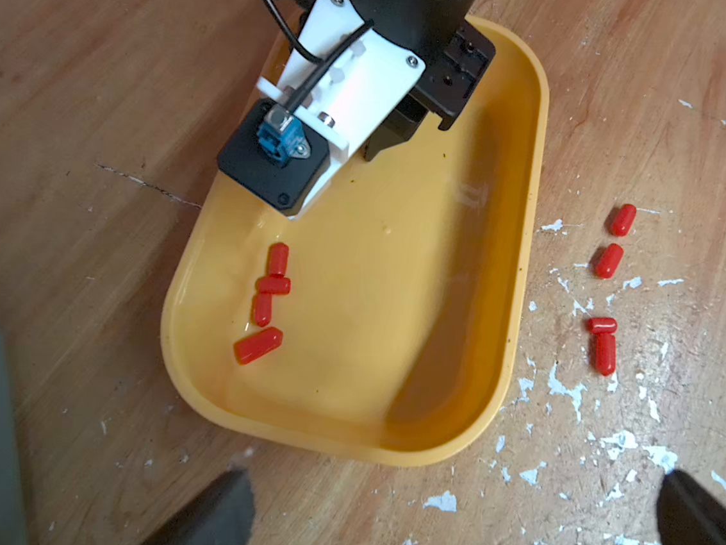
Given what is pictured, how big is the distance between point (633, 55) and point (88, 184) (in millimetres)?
417

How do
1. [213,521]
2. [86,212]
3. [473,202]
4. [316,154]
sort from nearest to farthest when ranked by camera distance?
[213,521]
[316,154]
[473,202]
[86,212]

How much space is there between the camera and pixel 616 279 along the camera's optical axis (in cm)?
26.6

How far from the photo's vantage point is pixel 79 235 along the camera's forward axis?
30.7cm

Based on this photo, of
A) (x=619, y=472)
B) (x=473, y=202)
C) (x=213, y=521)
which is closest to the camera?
(x=213, y=521)

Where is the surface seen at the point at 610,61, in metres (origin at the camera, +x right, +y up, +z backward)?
(0.205, 0.165, -0.318)

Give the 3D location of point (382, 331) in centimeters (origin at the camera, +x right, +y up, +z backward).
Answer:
(1.4, -3.4, -27.1)

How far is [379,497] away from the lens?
24.6 cm

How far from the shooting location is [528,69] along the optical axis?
24.3 centimetres

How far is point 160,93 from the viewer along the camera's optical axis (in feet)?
1.098

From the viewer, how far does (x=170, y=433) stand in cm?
26.7

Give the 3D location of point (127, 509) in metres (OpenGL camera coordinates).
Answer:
(-0.117, -0.114, -0.258)

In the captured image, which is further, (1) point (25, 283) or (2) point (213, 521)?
(1) point (25, 283)

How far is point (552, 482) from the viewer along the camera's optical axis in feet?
0.782

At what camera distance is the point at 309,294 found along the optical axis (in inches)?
11.08

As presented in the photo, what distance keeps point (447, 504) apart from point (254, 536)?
10.2 cm

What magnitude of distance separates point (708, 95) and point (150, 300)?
434 millimetres

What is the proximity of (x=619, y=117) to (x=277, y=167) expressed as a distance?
0.912ft

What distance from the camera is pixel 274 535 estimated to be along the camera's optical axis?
247 mm

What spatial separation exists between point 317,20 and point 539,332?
0.205 metres

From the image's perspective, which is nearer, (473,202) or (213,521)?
(213,521)

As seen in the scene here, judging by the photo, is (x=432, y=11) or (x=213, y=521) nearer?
(x=213, y=521)

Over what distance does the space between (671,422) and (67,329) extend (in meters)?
0.364
